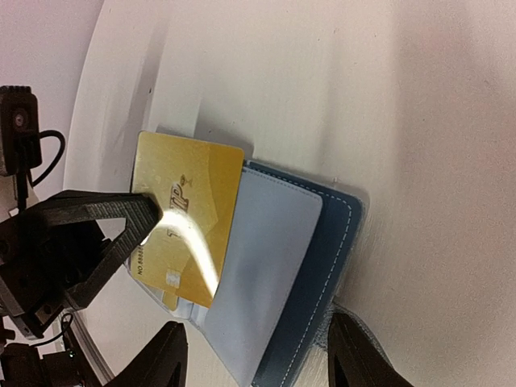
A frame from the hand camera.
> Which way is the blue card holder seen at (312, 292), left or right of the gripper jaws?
Right.
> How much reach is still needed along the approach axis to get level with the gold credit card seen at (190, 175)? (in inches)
2.3 in.
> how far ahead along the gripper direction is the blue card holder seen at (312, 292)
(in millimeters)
6 mm.
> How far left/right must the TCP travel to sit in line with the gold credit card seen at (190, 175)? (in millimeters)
Left: 27 mm.
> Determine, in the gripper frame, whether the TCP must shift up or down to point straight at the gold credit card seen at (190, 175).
Up.
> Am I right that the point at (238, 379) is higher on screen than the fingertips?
No.
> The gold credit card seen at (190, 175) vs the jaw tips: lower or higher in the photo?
Higher.
